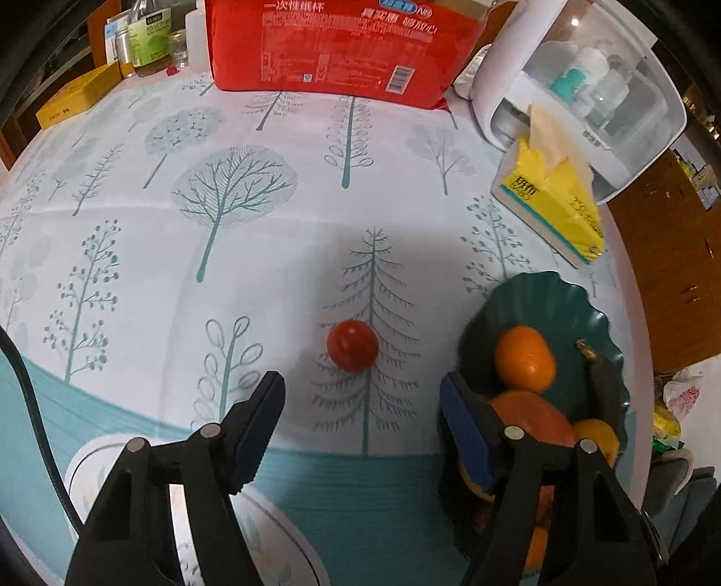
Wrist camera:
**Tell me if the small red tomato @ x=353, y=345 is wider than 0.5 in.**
Yes

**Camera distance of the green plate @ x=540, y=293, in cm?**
Approx. 18.4 cm

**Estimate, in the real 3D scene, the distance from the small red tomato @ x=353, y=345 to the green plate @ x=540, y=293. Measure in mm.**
Approx. 156 mm

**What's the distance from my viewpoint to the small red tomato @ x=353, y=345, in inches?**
Approx. 5.4 in

